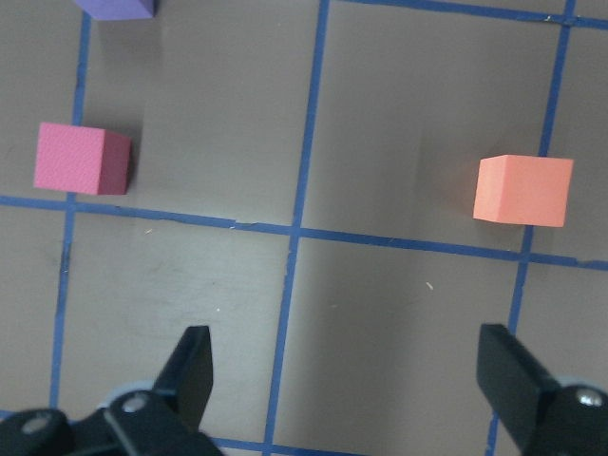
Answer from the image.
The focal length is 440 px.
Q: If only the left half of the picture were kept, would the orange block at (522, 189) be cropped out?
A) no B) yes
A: B
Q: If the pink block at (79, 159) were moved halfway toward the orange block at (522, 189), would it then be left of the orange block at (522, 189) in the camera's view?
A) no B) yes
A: B
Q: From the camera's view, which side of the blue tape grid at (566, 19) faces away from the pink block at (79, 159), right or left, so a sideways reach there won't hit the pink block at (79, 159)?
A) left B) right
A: B
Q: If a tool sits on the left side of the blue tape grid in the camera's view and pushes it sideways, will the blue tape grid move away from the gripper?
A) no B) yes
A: B
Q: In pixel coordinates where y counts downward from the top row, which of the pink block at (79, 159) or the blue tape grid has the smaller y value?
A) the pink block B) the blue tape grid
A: B
